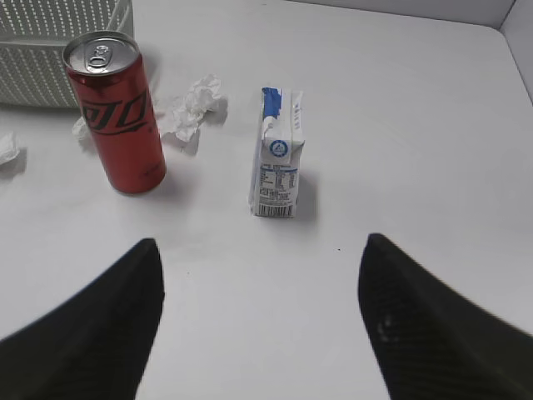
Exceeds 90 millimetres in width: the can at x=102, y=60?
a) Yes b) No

b

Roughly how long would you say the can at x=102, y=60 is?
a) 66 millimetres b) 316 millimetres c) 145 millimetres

c

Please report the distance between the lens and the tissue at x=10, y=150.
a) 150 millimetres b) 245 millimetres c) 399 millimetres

c

